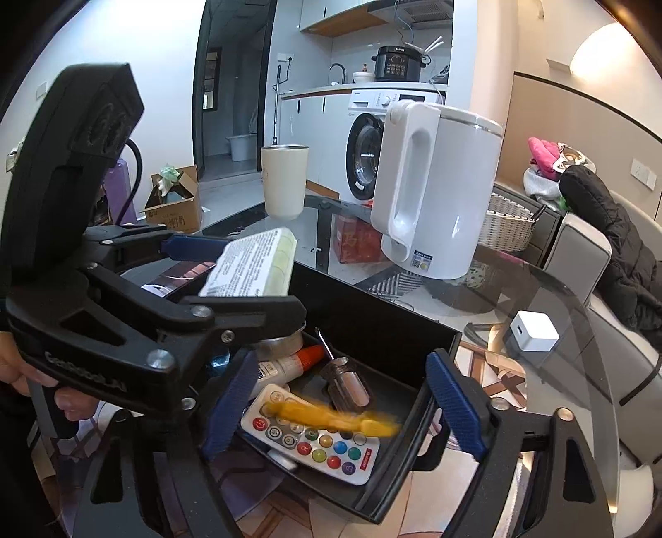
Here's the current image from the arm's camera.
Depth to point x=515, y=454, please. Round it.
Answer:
0.04 metres
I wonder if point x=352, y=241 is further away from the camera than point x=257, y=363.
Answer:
Yep
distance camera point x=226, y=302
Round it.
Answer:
0.09 metres
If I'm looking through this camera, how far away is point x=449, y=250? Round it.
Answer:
0.31 metres
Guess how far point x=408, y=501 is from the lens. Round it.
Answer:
0.12 metres
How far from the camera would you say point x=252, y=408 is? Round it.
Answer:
0.14 metres
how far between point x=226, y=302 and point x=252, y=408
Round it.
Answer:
0.08 metres
